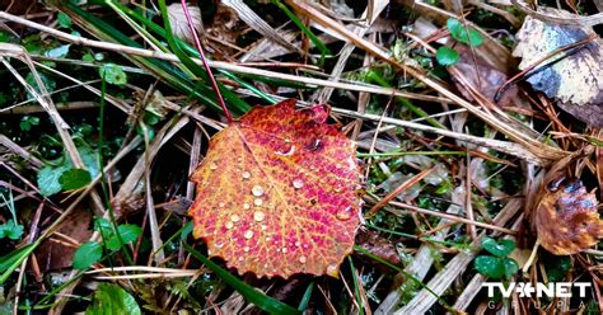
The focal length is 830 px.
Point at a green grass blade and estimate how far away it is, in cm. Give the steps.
Position in the image: (402, 272)
Endpoints: (354, 245), (450, 306)
Size in pixels = sqrt((450 - 354)**2 + (306 - 245)**2) = 114 px
Physical size ~ 3.3 cm
Distance from the camera = focal length * physical size / size in pixels = 830 * 3.3 / 114 = 24.0 cm
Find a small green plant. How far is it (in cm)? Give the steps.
Position in the image: (107, 244)
Endpoints: (74, 262), (136, 225)
Size in pixels = sqrt((136 - 74)**2 + (262 - 225)**2) = 72 px
Physical size ~ 2.2 cm
Distance from the camera = focal length * physical size / size in pixels = 830 * 2.2 / 72 = 25.4 cm
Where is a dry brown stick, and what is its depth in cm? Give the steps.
Position in the image: (447, 217)
Endpoints: (389, 203), (515, 231)
Size in pixels = sqrt((515 - 389)**2 + (231 - 203)**2) = 129 px
Physical size ~ 4.0 cm
Distance from the camera = focal length * physical size / size in pixels = 830 * 4.0 / 129 = 25.7 cm
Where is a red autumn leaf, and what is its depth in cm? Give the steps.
Position in the image: (279, 193)
Endpoints: (261, 276), (294, 100)
Size in pixels = sqrt((294 - 261)**2 + (276 - 100)**2) = 179 px
Physical size ~ 5.1 cm
Distance from the camera = focal length * physical size / size in pixels = 830 * 5.1 / 179 = 23.6 cm
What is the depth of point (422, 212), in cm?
25.6
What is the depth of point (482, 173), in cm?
26.5
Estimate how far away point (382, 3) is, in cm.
26.6
